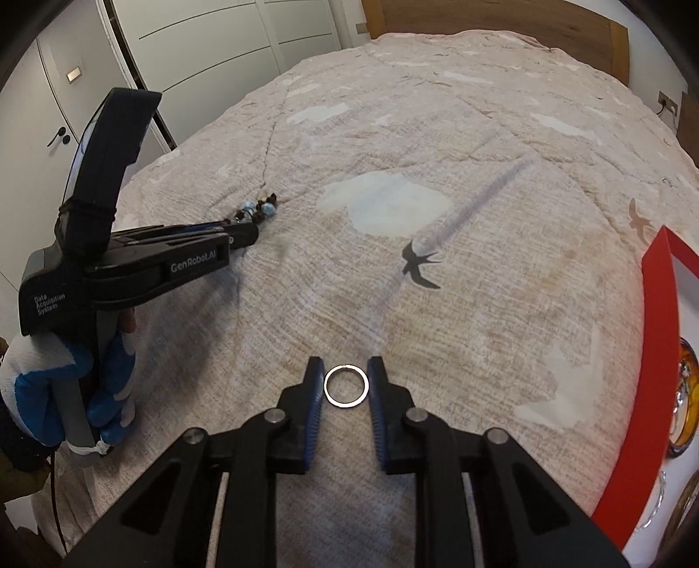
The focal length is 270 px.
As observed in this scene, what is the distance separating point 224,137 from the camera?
1.233ft

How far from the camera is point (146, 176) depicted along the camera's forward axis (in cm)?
39.9

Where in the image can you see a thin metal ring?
[346, 386]

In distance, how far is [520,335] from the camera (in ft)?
0.342

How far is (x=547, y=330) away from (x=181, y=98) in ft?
4.060

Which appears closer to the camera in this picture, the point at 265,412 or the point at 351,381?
the point at 265,412

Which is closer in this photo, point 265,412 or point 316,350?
point 265,412

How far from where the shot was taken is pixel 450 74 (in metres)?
0.402

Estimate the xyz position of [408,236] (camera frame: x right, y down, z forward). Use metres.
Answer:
(0.036, -0.034, 0.151)

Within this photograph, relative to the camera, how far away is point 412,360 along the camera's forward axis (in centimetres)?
11.3

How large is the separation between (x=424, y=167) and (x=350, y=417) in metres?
0.185

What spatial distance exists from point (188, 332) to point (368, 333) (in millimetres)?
123

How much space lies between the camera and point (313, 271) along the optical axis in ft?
0.499

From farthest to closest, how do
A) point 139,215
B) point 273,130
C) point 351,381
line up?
1. point 273,130
2. point 139,215
3. point 351,381

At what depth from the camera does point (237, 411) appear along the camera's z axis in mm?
118

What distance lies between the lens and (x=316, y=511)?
3.34 inches

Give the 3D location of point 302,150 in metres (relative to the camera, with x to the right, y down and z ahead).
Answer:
(-0.047, -0.152, 0.252)

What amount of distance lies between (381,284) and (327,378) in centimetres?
5.5
